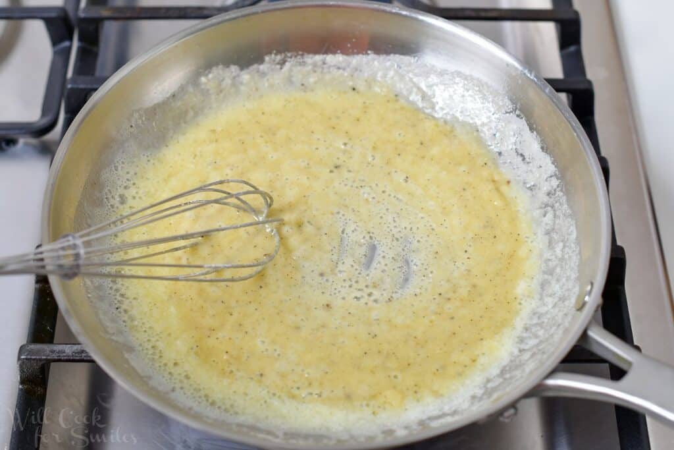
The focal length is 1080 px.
Prompt: Compared to 60cm, is the pan interior @ (431, 102) wider? Return a boolean.
Response: False

Prompt: Estimate the camera's range to the pan interior @ (431, 102). Report lengths in cm. Round it.
Response: 58cm.

